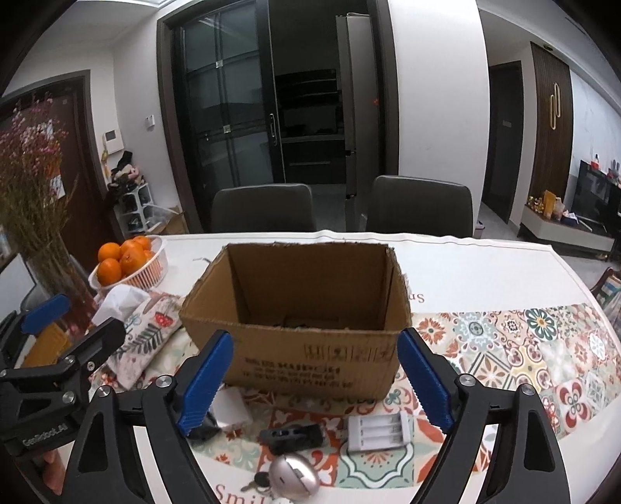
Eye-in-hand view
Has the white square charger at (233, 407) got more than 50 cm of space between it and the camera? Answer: no
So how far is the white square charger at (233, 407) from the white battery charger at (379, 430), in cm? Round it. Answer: 18 cm
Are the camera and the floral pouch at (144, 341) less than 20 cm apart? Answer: no
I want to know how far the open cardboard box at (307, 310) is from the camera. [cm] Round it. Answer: 39 cm
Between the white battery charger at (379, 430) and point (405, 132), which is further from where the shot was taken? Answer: point (405, 132)
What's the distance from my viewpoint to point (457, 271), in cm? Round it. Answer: 48 cm
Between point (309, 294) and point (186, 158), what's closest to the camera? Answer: point (309, 294)
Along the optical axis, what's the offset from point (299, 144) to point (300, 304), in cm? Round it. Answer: -267 cm
